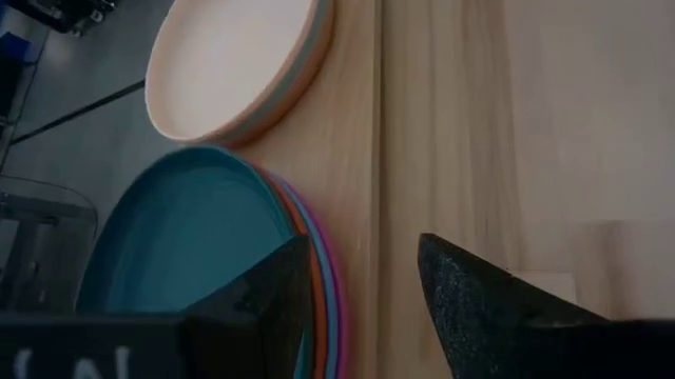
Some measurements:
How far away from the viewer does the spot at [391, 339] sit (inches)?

8.1 inches

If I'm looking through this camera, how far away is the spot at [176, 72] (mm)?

297 millimetres

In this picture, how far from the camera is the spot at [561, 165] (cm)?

18.3 centimetres

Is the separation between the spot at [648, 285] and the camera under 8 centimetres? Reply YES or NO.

NO

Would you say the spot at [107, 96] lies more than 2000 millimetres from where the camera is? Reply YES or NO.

YES

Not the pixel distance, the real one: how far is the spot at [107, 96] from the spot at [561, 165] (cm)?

322.0 centimetres

